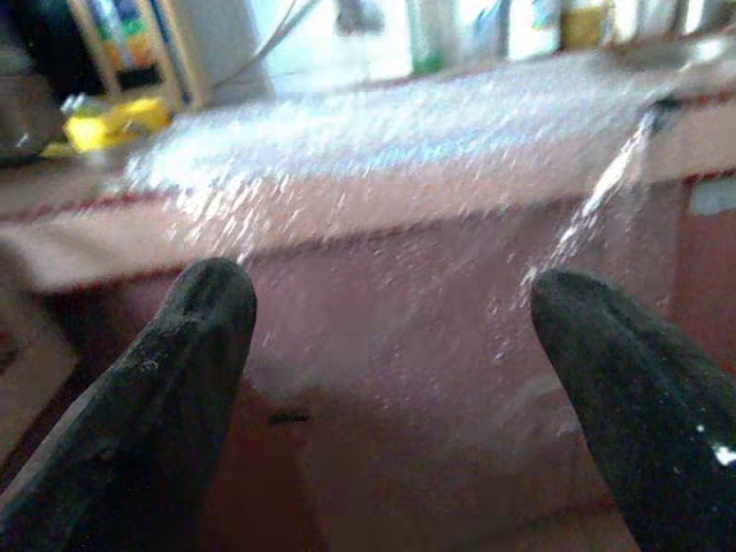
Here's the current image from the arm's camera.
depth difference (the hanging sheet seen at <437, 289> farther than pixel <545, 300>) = 14.6 in
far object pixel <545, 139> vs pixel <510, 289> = pixel <510, 289>
